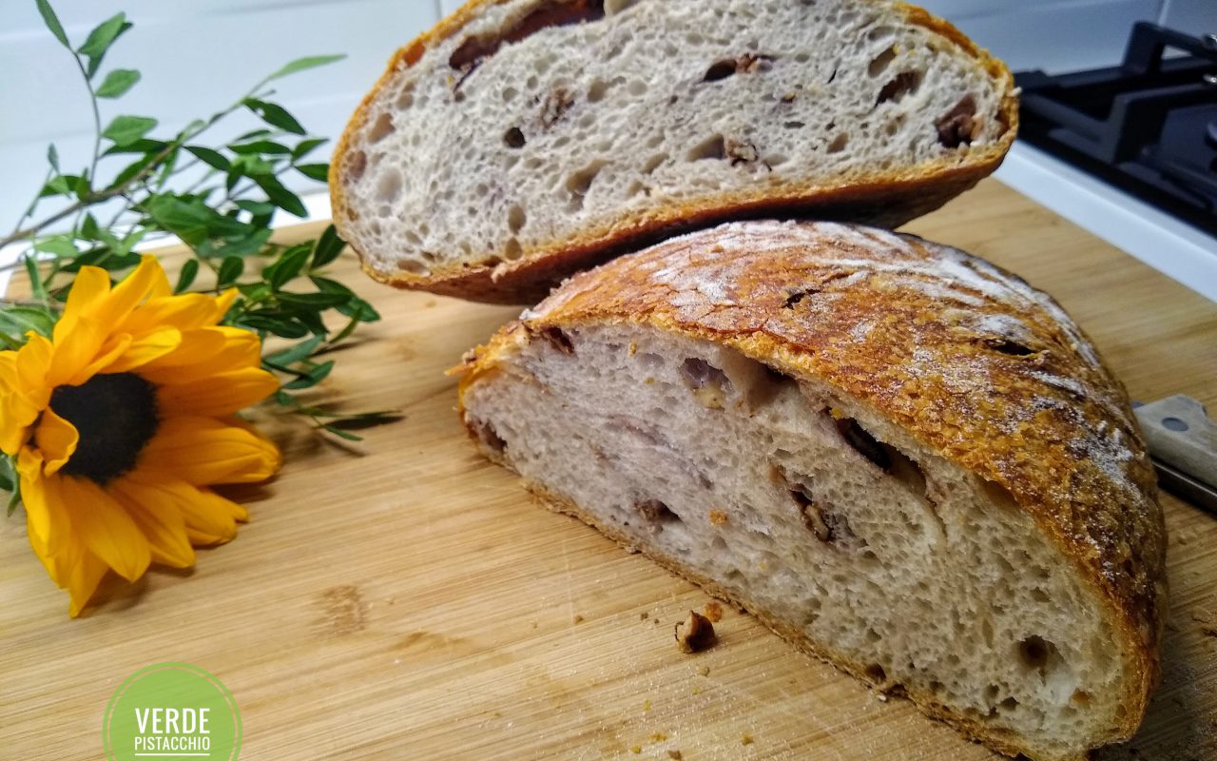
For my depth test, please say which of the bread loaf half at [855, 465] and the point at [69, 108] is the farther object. point at [69, 108]
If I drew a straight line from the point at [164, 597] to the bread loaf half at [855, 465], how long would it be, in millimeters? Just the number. 202
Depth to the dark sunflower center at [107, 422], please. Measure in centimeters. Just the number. 37.7
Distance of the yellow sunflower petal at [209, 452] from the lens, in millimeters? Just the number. 396
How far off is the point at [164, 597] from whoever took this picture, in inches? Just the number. 14.7
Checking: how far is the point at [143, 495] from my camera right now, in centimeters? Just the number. 38.0
